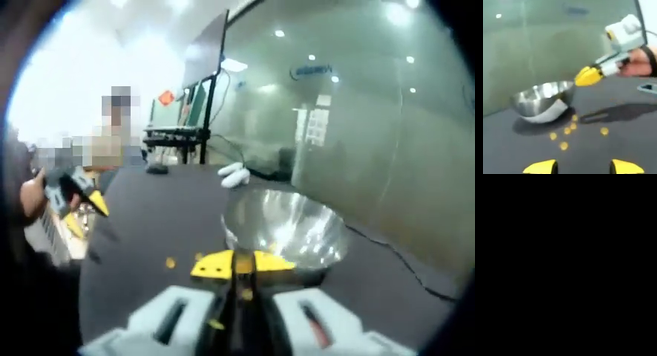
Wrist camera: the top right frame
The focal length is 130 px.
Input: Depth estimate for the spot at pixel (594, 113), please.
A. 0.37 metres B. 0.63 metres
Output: A. 0.37 metres
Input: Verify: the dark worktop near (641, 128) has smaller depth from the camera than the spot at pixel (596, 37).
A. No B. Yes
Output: B. Yes
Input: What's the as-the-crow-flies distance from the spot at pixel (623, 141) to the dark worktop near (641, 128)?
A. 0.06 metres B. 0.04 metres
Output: A. 0.06 metres
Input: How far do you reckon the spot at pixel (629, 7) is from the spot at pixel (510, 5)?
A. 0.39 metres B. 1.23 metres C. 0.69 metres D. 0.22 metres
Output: B. 1.23 metres
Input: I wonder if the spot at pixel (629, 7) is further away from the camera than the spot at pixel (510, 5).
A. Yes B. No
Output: A. Yes
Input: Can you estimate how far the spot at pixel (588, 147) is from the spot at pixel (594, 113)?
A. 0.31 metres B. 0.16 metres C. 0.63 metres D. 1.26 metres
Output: B. 0.16 metres
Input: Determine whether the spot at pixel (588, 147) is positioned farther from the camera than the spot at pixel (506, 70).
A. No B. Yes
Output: A. No
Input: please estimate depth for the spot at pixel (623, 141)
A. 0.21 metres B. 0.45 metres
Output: A. 0.21 metres
